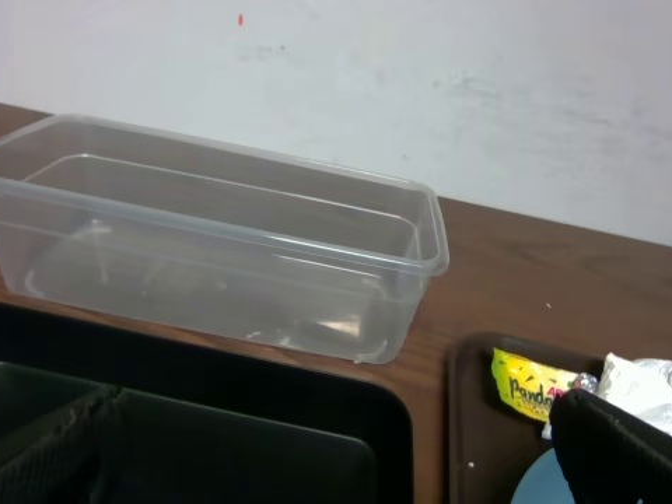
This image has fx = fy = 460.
How much is the distance from the surface at (301, 251) to the surface at (132, 56), in cm? Answer: around 44.9 centimeters
Distance of the surface at (202, 95) from the lens, in cm? Answer: around 58.2 centimeters
depth from camera for the surface at (181, 249)
[cm] Answer: around 28.7 centimeters
What is the distance between the camera and the surface at (244, 182), in cm? Answer: around 39.2 centimeters
Could you estimate how much farther the surface at (132, 56) is from the camera than the surface at (301, 251), in cm? Answer: around 29.6 centimeters
